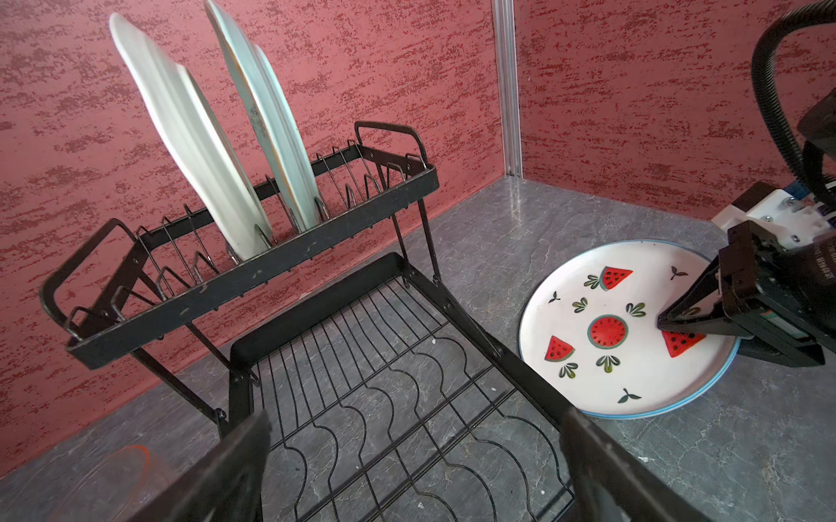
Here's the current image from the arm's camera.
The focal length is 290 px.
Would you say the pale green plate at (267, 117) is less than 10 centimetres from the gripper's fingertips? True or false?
False.

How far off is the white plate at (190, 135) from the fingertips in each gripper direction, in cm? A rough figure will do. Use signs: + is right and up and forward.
(-13, 7, 13)

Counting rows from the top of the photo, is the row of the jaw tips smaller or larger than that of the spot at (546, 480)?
Smaller.

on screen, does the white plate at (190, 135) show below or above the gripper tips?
Above.

